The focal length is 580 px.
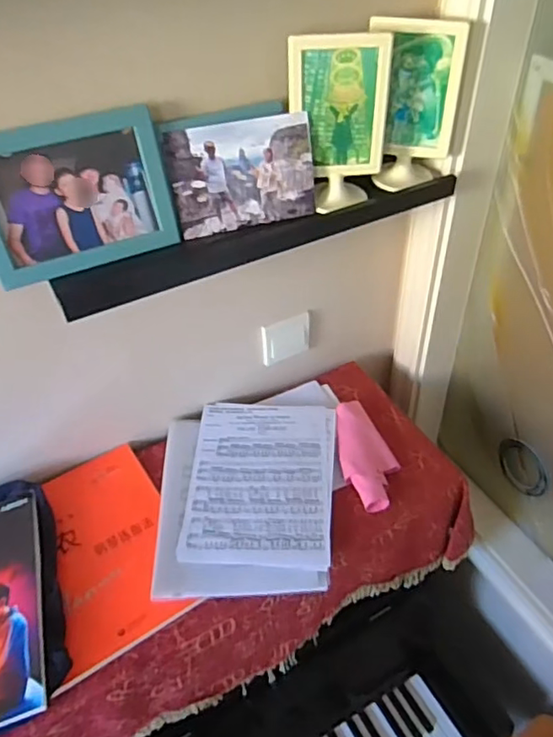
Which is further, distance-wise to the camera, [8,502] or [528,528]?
[528,528]

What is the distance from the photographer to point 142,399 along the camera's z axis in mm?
986

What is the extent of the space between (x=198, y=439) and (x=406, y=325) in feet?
1.402

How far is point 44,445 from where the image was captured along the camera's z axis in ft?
3.159

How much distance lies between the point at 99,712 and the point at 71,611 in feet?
0.418

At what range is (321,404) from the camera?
1009 millimetres

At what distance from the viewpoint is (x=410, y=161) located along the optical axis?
802mm

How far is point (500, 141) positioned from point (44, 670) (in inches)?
35.78

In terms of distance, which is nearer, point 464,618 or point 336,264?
point 336,264

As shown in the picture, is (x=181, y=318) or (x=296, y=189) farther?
(x=181, y=318)

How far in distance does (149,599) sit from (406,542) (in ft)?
1.341

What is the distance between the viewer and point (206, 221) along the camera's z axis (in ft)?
2.408

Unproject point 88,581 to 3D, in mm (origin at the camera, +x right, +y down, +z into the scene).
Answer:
(-254, 289, 800)

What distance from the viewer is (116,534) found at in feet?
2.787

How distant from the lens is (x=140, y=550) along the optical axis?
83.1 cm

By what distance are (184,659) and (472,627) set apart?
682mm

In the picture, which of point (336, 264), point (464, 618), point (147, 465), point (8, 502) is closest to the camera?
point (8, 502)

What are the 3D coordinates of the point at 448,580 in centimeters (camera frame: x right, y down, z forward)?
(36.2, 44.8, 120.7)

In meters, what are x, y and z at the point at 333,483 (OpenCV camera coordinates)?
(0.088, 0.178, 0.890)

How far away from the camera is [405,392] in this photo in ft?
3.776

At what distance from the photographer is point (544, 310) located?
0.879m

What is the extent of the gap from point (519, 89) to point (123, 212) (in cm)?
54.5

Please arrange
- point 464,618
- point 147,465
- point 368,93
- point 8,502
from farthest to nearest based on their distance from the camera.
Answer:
point 464,618 → point 147,465 → point 8,502 → point 368,93
